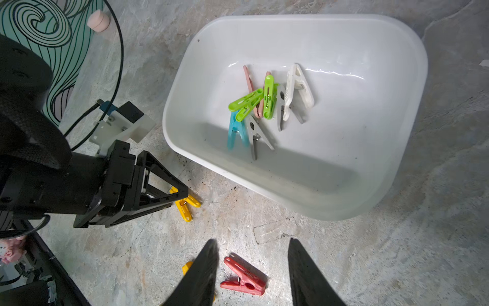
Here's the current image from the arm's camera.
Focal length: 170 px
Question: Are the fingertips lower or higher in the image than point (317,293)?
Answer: Higher

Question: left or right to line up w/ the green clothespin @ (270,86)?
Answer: Right

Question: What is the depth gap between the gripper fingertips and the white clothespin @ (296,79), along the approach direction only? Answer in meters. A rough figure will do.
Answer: 0.17m

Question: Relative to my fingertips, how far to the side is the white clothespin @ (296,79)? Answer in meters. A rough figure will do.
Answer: 0.06m to the right

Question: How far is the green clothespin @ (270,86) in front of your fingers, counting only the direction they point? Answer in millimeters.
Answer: 163mm

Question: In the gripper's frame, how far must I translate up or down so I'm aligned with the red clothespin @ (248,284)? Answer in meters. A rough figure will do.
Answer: 0.13m down

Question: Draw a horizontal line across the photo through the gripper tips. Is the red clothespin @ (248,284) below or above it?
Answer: Below

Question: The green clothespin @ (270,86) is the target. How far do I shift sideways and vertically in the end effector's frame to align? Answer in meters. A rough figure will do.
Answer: 0.03m to the right, 0.06m up

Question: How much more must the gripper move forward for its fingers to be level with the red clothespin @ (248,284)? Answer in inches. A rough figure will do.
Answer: 2in

